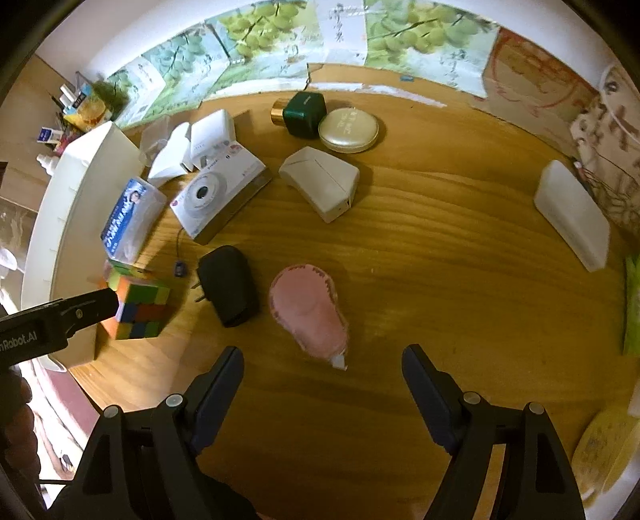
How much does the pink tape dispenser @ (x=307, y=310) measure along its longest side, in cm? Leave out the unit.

6.9

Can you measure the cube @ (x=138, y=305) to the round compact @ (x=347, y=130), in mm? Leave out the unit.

231

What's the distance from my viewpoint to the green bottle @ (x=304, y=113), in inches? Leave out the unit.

6.6

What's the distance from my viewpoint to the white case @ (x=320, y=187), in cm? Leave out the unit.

16.8

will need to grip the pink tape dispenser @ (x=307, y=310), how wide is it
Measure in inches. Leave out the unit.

1.6

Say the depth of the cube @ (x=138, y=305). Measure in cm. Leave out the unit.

16.5

